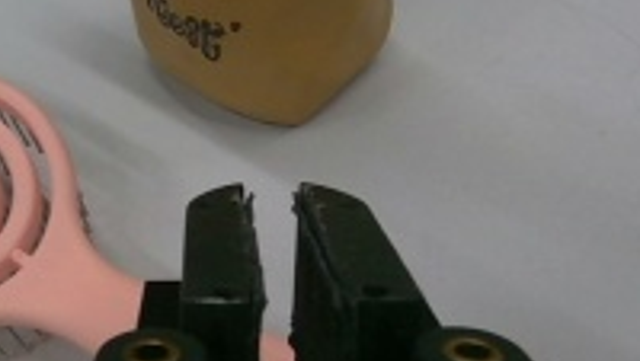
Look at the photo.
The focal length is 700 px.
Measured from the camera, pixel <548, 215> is 20.2 centimeters away.
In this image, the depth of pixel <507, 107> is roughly 23.0 centimeters.
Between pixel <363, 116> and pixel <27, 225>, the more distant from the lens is pixel <363, 116>.
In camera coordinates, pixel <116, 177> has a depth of 20.6 centimeters.
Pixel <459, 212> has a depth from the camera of 20.2 centimeters.
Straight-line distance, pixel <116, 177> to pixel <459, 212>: 10.0 centimeters.
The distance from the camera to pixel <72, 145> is 21.4 centimeters.
